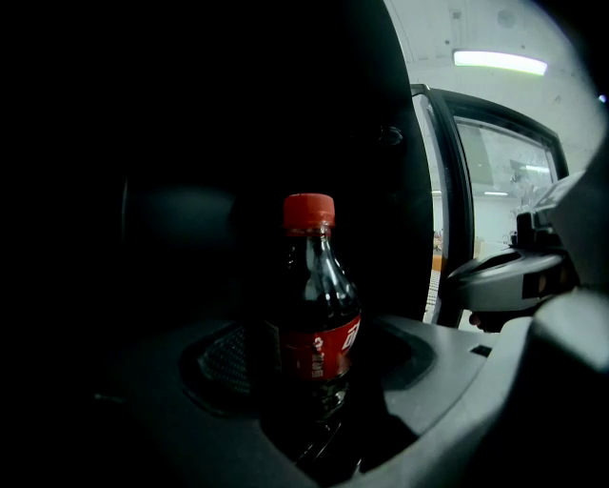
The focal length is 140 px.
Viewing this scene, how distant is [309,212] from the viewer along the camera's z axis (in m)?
0.07

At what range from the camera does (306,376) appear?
0.06m

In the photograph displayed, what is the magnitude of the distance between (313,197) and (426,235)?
186 mm

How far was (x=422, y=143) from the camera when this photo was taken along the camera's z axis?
14.7 centimetres

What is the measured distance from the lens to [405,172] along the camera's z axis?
0.16m

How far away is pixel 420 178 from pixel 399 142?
5.8 centimetres

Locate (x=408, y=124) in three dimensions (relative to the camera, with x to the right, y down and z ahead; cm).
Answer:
(15.0, -17.5, 14.8)

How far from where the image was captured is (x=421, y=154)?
5.96 inches

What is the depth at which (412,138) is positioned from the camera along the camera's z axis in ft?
0.49

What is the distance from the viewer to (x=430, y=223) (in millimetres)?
159

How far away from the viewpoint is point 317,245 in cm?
7.5

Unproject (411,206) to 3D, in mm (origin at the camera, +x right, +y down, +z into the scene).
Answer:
(144, -50, 168)

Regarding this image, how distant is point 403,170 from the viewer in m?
0.17

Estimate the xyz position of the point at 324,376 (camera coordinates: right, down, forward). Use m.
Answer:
(0.010, 0.075, 0.063)
